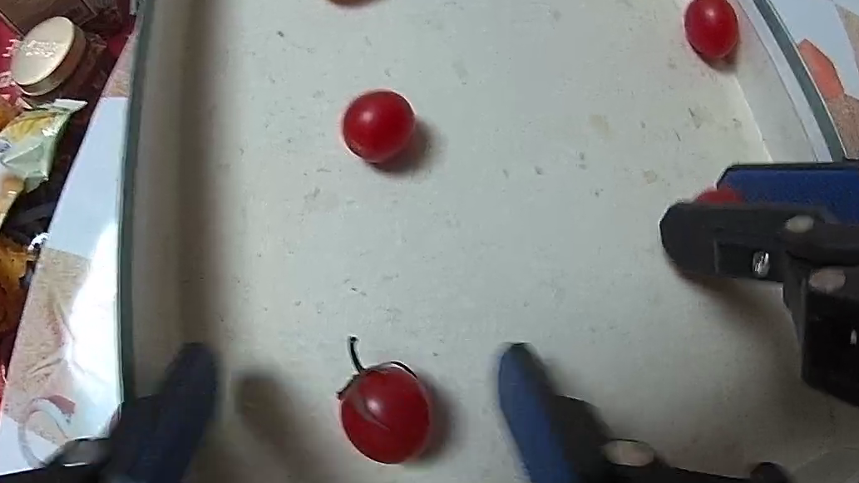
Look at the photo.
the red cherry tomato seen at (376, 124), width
Roughly 1.8 centimeters

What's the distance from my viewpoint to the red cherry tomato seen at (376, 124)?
Roughly 13.3 centimeters

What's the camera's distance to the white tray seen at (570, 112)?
Roughly 14.7 centimeters

